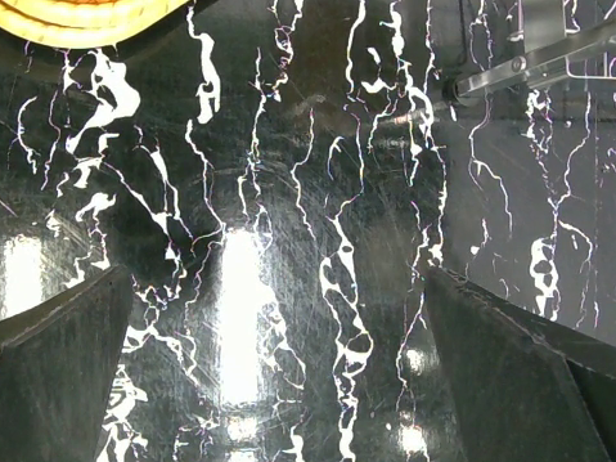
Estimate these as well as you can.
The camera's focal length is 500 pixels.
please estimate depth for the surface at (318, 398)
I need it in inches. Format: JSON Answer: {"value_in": 12.5}
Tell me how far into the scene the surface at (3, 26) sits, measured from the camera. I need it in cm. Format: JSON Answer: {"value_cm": 23.2}
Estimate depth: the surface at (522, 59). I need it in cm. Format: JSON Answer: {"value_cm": 28.2}
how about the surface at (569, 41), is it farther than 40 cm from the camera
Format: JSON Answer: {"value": false}
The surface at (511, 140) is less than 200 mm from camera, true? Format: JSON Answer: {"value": false}
